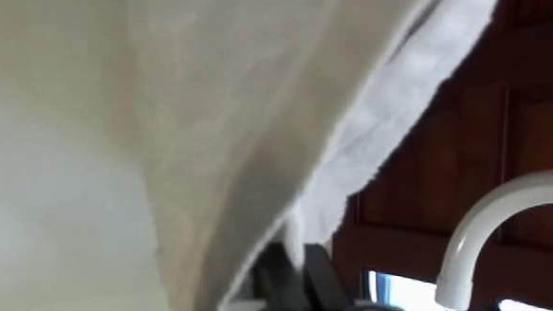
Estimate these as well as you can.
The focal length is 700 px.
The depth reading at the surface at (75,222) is 1.5 m.
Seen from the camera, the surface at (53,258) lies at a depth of 1.5 m.
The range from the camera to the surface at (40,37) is 1.4 m.
